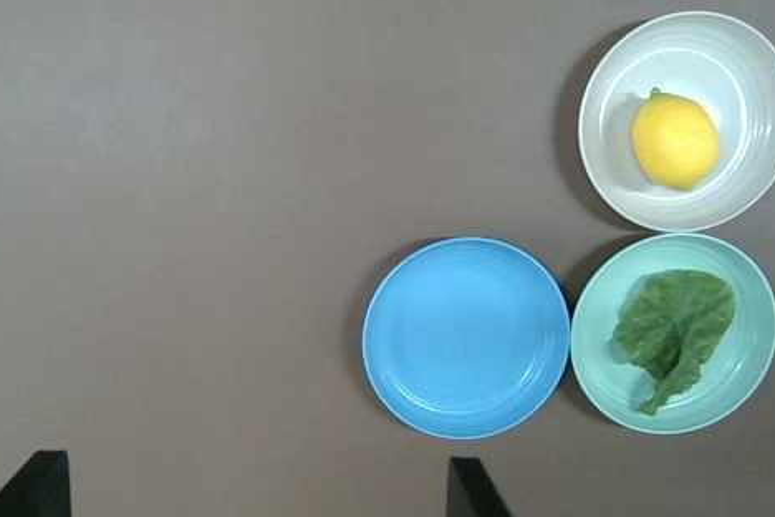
<question>How long would a straight line from the lemon @ x=676, y=135 to the lettuce @ x=676, y=320 be? Give it in m.</question>
<answer>0.185</answer>
<question>Check whether the width of the lemon @ x=676, y=135 is under 0.04 m. Answer yes or no.</question>
<answer>no</answer>
<question>please estimate depth for the lemon @ x=676, y=135
Give it in m.</question>
<answer>0.551</answer>
